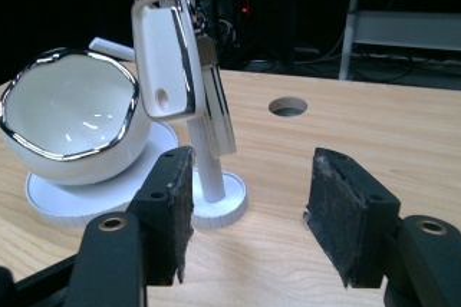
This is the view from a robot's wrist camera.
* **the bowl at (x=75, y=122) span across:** 128 mm
